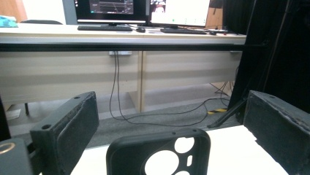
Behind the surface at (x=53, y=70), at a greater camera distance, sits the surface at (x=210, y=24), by 2.9 ft.
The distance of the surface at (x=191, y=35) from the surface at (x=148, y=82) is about 1.9 ft.
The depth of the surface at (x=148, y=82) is 4.8 ft.
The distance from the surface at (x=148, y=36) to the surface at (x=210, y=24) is 3.8 ft.
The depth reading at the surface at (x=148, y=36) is 4.1 ft.
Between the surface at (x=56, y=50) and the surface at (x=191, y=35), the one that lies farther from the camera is the surface at (x=191, y=35).
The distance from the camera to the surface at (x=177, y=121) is 5.1 ft.
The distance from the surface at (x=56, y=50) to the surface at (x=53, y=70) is 1.5 ft.
